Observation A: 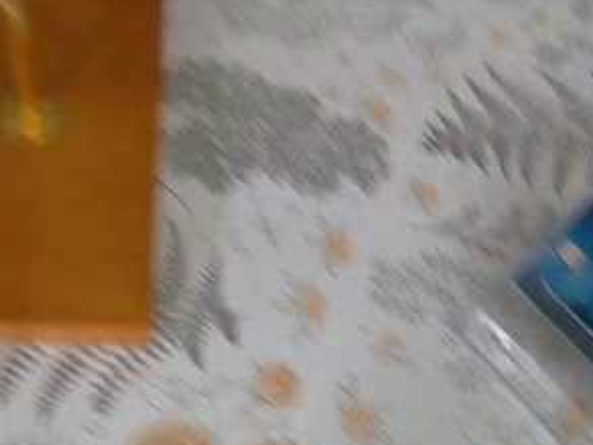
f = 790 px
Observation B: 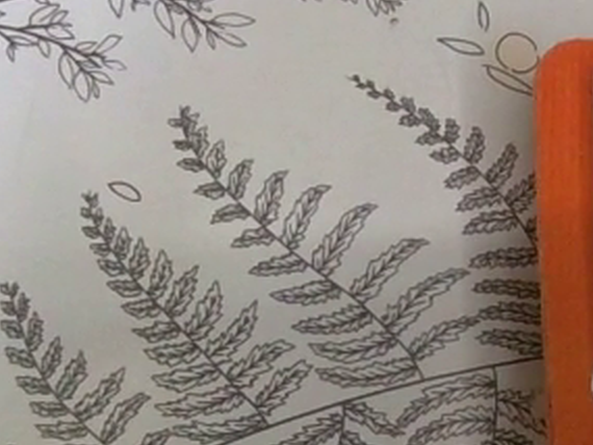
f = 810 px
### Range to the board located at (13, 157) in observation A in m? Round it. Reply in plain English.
The camera is separated from the board located at (13, 157) in observation A by 0.36 metres.

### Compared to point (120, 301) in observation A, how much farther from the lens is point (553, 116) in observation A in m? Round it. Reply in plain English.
Behind point (120, 301) in observation A, at a greater camera distance, sits point (553, 116) in observation A, by 0.14 metres.

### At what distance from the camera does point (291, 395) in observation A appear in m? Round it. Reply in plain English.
The distance between the lens and point (291, 395) in observation A is 0.34 metres.

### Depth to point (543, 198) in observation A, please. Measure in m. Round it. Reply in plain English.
Point (543, 198) in observation A sits 0.43 metres from the camera.

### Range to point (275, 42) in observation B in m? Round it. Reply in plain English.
The camera is separated from point (275, 42) in observation B by 0.14 metres.

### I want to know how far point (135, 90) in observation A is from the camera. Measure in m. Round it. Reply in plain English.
Point (135, 90) in observation A sits 0.40 metres from the camera.

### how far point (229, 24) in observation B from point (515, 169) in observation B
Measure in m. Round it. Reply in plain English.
Point (229, 24) in observation B and point (515, 169) in observation B sit about 0.05 metres from each other.

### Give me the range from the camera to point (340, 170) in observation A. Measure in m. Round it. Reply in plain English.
Point (340, 170) in observation A appears at a camera distance of 0.41 metres.

